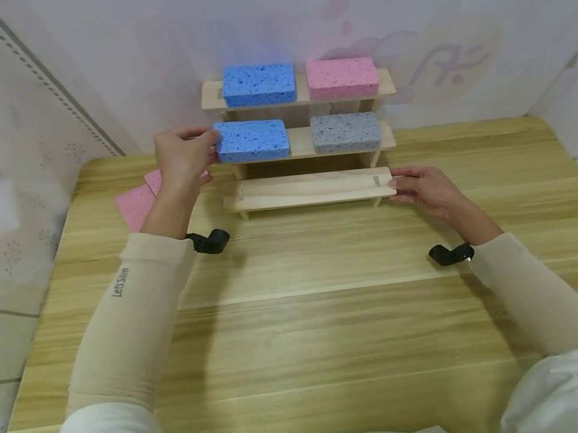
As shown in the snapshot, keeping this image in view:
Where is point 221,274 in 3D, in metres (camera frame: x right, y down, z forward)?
(-0.111, 0.106, 0.475)

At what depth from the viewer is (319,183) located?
49.5 cm

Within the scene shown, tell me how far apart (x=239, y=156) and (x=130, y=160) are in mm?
300

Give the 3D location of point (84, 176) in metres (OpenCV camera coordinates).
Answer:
(-0.397, -0.087, 0.582)

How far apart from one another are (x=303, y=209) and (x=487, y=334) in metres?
0.36

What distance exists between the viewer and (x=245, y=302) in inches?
18.11

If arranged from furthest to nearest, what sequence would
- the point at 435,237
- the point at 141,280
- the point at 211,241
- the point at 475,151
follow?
the point at 475,151 > the point at 435,237 > the point at 211,241 > the point at 141,280

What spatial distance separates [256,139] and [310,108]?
17.4cm

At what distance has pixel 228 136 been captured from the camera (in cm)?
42.7

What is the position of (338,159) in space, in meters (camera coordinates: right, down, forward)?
(0.102, -0.130, 0.575)

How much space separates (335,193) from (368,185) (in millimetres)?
63

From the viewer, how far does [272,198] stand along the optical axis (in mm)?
487

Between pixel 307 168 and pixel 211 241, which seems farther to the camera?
pixel 307 168

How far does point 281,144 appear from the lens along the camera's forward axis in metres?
0.43

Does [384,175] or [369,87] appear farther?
[384,175]

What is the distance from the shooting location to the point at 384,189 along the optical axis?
48.0cm

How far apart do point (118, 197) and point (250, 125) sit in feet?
0.96

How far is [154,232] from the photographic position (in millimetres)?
322

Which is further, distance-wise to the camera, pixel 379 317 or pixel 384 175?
pixel 384 175

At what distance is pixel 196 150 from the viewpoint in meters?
0.36

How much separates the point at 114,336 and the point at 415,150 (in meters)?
0.59

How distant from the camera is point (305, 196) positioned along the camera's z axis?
1.599ft

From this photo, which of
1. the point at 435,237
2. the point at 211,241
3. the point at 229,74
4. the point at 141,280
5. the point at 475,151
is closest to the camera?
the point at 141,280
